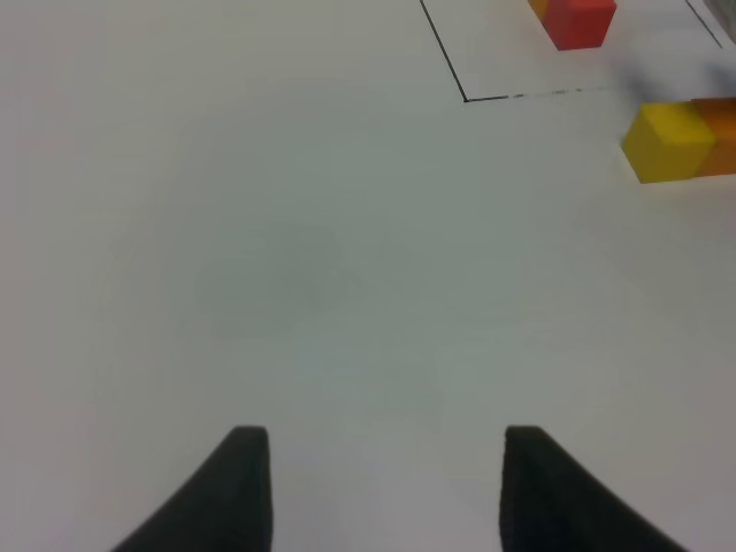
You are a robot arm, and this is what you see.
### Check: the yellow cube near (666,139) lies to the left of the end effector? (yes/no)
no

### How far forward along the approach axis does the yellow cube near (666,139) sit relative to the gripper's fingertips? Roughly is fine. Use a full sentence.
Along the tool axis, the yellow cube near (666,139) sits beyond the tool tip by 37 centimeters.

